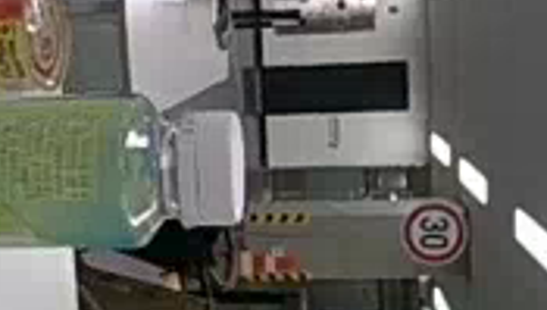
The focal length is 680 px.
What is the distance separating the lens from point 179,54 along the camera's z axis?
1.50 meters

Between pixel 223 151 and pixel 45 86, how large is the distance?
26.0 centimetres

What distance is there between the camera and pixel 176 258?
179.1 centimetres

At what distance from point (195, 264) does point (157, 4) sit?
0.73 m

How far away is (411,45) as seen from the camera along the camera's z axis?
737.5 centimetres

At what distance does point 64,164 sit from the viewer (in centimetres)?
21.8

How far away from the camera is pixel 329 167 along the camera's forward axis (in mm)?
7466

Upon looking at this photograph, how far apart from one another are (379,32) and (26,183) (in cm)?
739.9

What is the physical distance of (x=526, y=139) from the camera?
4.94 metres

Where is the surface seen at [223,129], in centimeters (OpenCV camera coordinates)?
(-1.7, -0.9, 23.0)

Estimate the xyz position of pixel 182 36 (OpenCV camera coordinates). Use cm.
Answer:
(-21.0, -27.5, 153.9)

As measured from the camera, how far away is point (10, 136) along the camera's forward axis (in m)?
0.22

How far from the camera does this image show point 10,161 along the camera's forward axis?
21.9 cm

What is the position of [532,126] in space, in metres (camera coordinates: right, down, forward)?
(1.810, -0.207, 4.843)

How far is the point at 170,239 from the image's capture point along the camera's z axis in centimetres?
179.0

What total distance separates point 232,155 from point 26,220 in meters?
0.07
